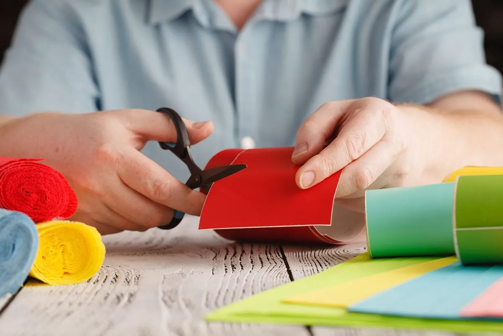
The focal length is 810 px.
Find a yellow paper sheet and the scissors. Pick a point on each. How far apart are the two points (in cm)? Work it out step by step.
Yellow paper sheet: at (367, 285), depth ~ 47.1 cm
Scissors: at (193, 168), depth ~ 63.4 cm
Offset in the image plane ~ 13.1 cm
Depth offset = 63.4 - 47.1 = 16.3 cm
Total distance = sqrt(offset in the image plane**2 + depth offset**2) = sqrt(13.1**2 + 16.3**2) = 20.9 cm
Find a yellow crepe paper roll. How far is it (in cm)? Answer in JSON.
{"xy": [67, 252], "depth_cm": 53.2}
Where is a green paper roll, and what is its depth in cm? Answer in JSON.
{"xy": [410, 221], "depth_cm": 54.9}
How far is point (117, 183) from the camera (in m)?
0.665
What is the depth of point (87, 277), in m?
0.529
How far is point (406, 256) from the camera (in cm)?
56.1
